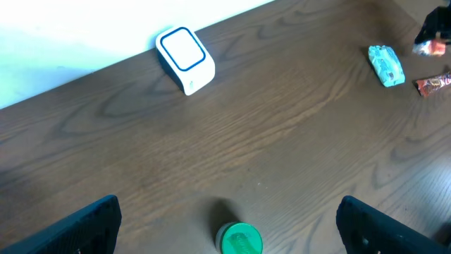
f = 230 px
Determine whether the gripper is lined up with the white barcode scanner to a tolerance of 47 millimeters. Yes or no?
no
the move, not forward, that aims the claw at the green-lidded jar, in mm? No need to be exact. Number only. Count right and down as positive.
[18, 240]
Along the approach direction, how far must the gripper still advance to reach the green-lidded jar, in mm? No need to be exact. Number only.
174
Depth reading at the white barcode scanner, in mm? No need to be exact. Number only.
480
